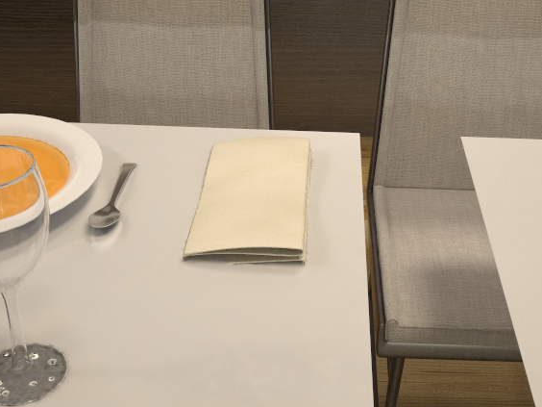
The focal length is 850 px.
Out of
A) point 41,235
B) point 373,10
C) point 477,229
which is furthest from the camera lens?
point 373,10

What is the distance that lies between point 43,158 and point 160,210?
195 mm

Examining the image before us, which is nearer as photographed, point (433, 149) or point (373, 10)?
point (433, 149)

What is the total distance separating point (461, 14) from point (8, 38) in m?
1.74

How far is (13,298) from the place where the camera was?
0.80m

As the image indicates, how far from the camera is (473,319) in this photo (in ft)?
4.43

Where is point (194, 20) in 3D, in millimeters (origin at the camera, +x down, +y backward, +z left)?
(-345, -1598, 145)

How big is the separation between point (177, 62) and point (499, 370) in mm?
1000

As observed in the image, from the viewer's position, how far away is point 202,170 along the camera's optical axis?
1.18m

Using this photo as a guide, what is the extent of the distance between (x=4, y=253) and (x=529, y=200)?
685 millimetres

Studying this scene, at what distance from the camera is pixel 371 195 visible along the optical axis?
5.69ft

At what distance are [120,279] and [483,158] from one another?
0.55 m

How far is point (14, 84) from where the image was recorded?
2.88 metres

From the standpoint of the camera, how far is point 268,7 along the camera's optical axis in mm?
1576

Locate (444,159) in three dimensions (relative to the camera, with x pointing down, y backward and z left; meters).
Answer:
(-0.09, -1.69, -0.35)

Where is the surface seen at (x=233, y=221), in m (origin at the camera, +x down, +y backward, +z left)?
(0.02, -1.04, 0.05)

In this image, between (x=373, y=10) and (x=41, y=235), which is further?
(x=373, y=10)

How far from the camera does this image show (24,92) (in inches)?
114

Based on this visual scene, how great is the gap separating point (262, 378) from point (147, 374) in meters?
0.11

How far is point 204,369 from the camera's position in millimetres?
859

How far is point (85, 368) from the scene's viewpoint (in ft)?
2.83

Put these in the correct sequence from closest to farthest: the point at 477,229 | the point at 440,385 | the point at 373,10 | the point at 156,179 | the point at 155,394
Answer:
1. the point at 155,394
2. the point at 156,179
3. the point at 477,229
4. the point at 440,385
5. the point at 373,10

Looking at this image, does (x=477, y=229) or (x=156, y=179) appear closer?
(x=156, y=179)
